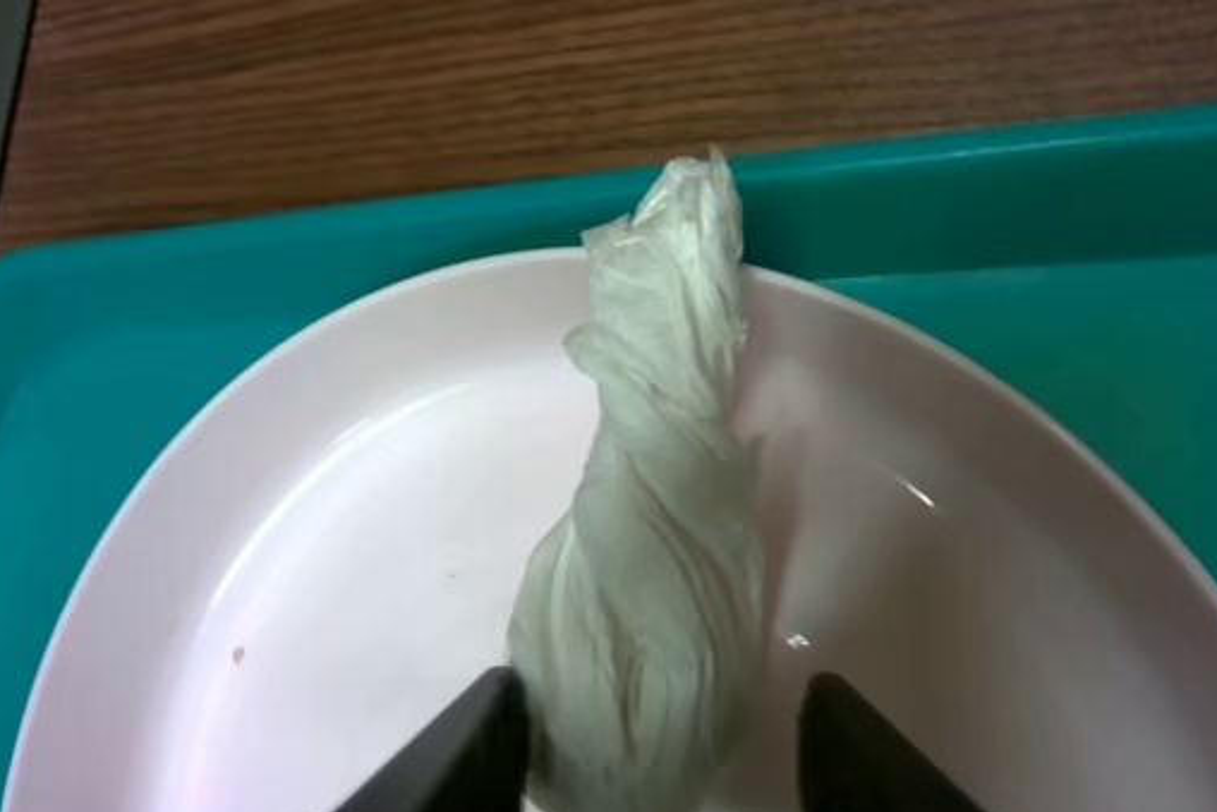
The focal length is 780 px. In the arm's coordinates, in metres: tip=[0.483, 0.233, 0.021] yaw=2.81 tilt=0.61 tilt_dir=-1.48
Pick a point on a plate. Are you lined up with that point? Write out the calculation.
Plate: pixel (291, 607)
Where the gripper would land if lowered vertically: (657, 713)
Error right in the picture ≈ -0.071 m
Error up in the picture ≈ 0.008 m
Picture right, in the arm's axes = (cos(yaw), sin(yaw)) = (cos(2.81), sin(2.81)) = (-0.946, 0.326)
Picture up, in the arm's axes = (-sin(yaw), cos(yaw)) = (-0.326, -0.946)
Move = error right × picture right + error up × picture up = -0.071 × (-0.946, 0.326) + 0.008 × (-0.326, -0.946) = (0.065, -0.031) m
New position = tip + move = (0.483, 0.233) + (0.065, -0.031) = (0.548, 0.202) m
Length of the move = √(0.065² + (-0.031)²) = 0.072 m
Lined up (within 0.02 m)? 0.072 ≥ 0.02, so no
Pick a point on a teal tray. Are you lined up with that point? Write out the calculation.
Teal tray: pixel (1170, 262)
Where the gripper would land if lowered vertically: (657, 713)
Error right in the picture ≈ 0.068 m
Error up in the picture ≈ 0.061 m
Picture right, in the arm's axes = (cos(yaw), sin(yaw)) = (cos(2.81), sin(2.81)) = (-0.946, 0.326)
Picture up, in the arm's axes = (-sin(yaw), cos(yaw)) = (-0.326, -0.946)
Move = error right × picture right + error up × picture up = 0.068 × (-0.946, 0.326) + 0.061 × (-0.326, -0.946) = (-0.084, -0.036) m
New position = tip + move = (0.483, 0.233) + (-0.084, -0.036) = (0.399, 0.197) m
Length of the move = √((-0.084)² + (-0.036)²) = 0.091 m
Lined up (within 0.02 m)? 0.091 ≥ 0.02, so no
